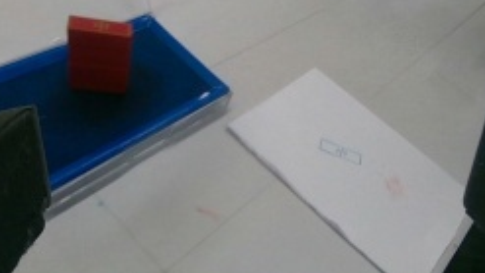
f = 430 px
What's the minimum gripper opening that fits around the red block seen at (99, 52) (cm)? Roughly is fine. 3
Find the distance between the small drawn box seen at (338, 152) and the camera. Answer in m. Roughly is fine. 0.29
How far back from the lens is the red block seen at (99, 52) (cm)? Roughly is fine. 22
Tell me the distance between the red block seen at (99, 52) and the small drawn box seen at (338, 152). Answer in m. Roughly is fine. 0.16
